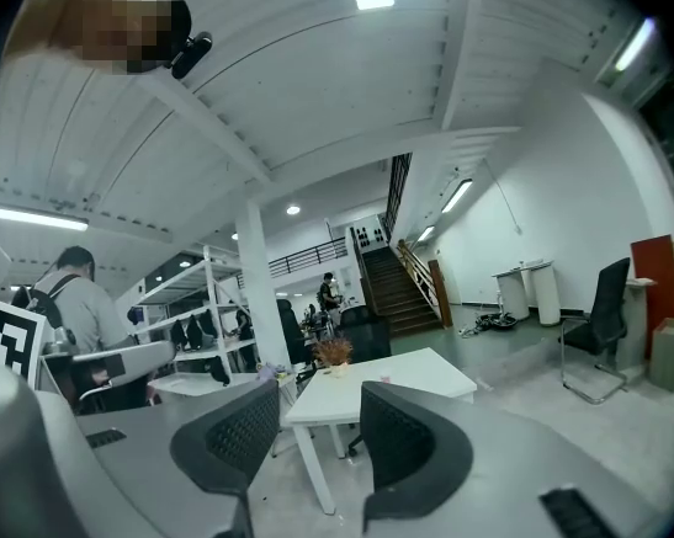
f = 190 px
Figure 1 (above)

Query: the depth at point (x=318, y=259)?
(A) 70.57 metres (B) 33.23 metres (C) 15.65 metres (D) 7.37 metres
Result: (D) 7.37 metres
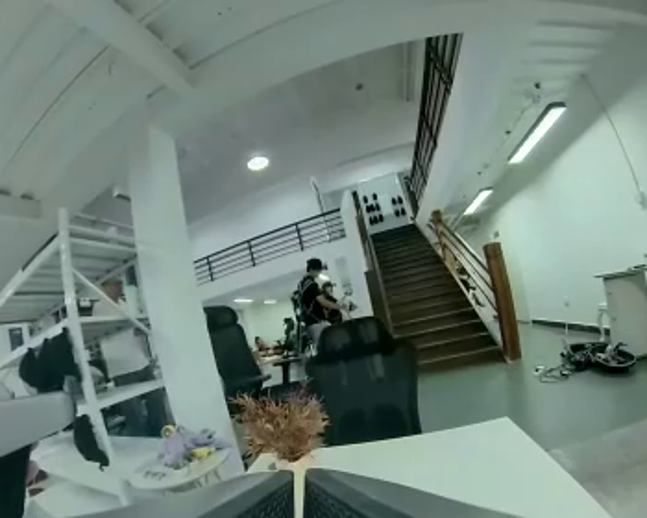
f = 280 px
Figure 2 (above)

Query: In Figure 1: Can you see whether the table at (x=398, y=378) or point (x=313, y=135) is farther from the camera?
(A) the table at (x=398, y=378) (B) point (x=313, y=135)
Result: (B) point (x=313, y=135)
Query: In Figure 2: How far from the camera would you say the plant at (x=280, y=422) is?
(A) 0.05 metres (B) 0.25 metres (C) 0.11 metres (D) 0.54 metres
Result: (D) 0.54 metres
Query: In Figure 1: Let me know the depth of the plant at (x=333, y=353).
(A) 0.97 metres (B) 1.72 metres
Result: (A) 0.97 metres
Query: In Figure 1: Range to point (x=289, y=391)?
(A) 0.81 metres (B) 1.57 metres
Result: (B) 1.57 metres
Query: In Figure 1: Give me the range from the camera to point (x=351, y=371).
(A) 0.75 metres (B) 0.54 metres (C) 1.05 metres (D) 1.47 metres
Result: (C) 1.05 metres
